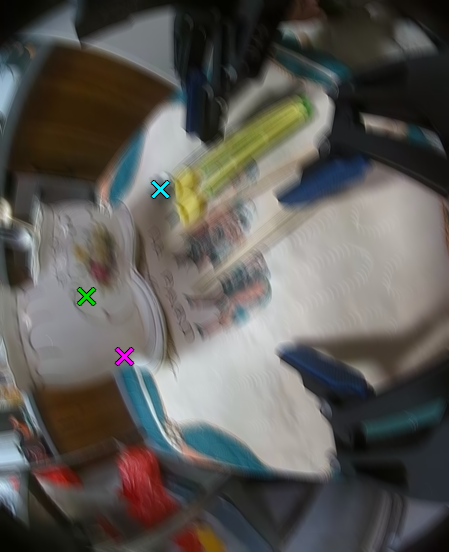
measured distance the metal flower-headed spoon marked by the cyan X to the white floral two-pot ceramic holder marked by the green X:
12.7 cm
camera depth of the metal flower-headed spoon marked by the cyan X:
19.5 cm
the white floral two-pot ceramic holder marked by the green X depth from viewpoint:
13.1 cm
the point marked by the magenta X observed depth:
15.4 cm
